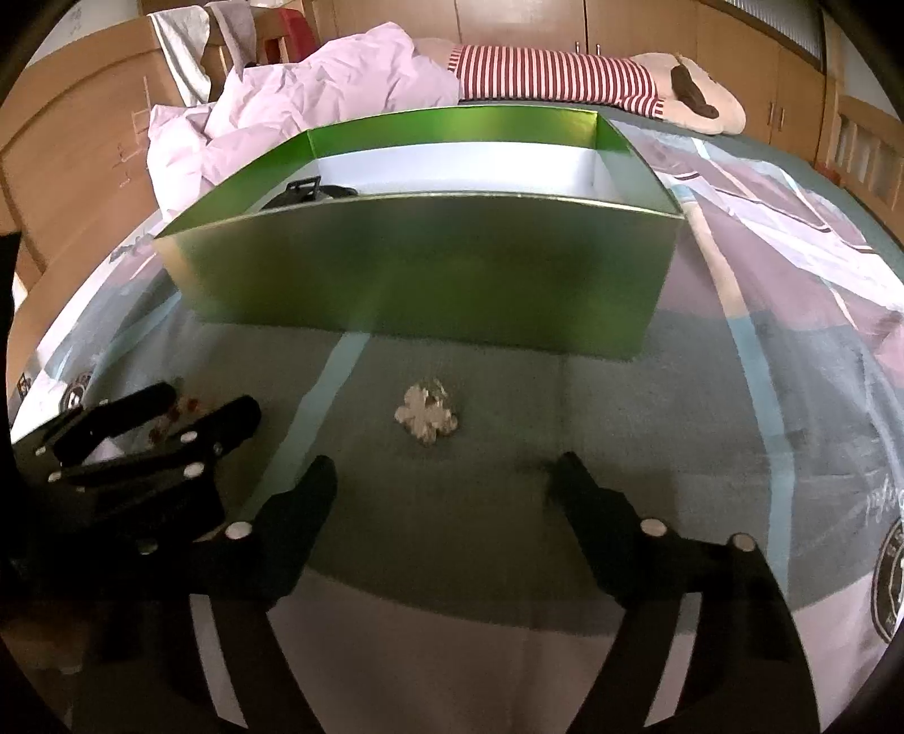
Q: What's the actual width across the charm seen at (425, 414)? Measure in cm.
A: around 1.9 centimeters
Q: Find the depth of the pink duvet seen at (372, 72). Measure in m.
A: around 0.393 meters
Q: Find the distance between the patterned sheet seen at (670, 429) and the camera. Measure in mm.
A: around 116 millimeters
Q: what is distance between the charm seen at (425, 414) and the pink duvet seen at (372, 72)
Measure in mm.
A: around 565 millimeters
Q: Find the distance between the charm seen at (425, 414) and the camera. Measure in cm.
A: around 12.5 centimeters
